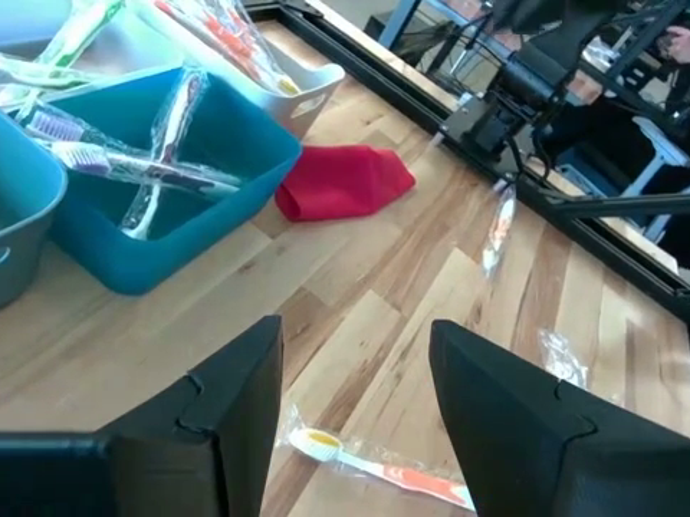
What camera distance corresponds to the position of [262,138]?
1.290 ft

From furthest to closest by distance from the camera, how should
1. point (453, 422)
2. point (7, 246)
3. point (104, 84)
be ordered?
point (104, 84) → point (7, 246) → point (453, 422)

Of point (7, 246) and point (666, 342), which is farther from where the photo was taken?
point (666, 342)

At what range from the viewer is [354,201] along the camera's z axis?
0.469 m

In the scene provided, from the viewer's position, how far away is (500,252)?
555mm

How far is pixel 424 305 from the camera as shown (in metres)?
0.430

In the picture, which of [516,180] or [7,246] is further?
[516,180]

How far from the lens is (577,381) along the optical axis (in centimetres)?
38.6

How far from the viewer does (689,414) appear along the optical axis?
0.513 m

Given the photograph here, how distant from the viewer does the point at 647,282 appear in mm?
654

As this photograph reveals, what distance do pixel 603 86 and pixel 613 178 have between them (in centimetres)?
32.1

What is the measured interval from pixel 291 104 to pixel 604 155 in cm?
162.8

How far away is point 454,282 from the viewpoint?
47.4 cm

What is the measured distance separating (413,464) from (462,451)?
250mm

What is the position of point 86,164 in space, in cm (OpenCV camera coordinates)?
(-14.2, -5.2, 24.5)

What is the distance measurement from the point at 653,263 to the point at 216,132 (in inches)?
24.57

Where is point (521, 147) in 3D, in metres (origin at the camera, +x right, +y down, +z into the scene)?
(0.255, -0.162, 0.697)

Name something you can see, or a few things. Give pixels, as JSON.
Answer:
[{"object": "teal bin", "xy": [180, 216]}]
